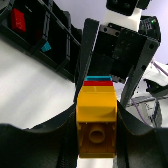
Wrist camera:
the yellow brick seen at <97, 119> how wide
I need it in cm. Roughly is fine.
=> Maybe 3 cm.
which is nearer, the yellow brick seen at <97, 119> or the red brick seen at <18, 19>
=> The yellow brick is in front.
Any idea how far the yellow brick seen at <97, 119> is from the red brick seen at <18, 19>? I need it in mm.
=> 467 mm
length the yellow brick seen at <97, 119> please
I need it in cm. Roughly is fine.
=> Estimated 7 cm.
